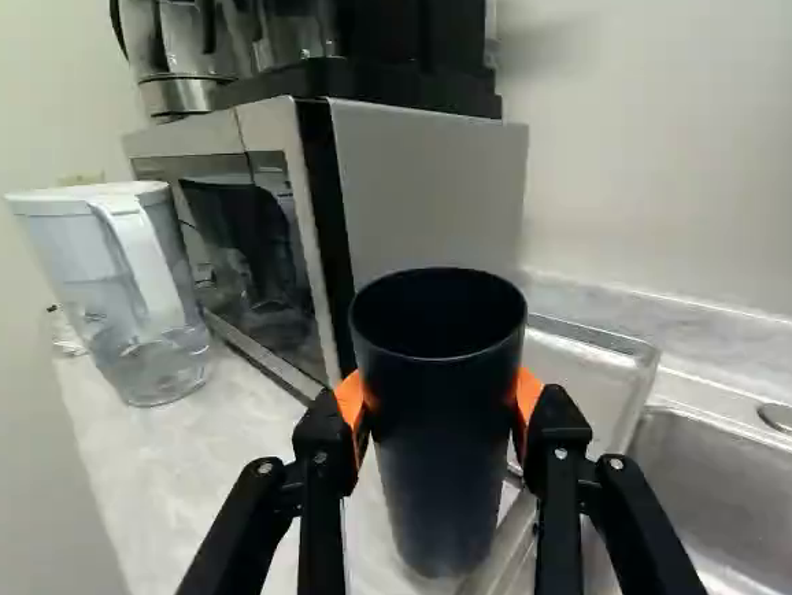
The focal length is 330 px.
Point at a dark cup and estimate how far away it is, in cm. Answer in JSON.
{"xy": [439, 332], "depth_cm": 18.9}
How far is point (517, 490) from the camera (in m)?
0.287
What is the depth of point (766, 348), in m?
0.408
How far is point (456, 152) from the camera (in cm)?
34.6
